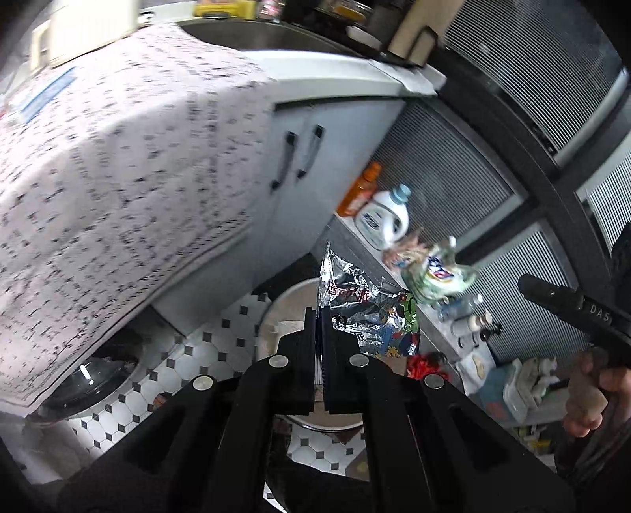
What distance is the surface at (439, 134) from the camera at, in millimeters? 591 mm.
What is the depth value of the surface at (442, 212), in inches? 28.3 in.
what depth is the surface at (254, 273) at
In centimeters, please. 77.9 cm.
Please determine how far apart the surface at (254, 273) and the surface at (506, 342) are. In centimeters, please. 103.6 cm.
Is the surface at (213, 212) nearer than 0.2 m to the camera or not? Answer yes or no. No.
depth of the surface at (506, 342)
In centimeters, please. 72.0 cm.
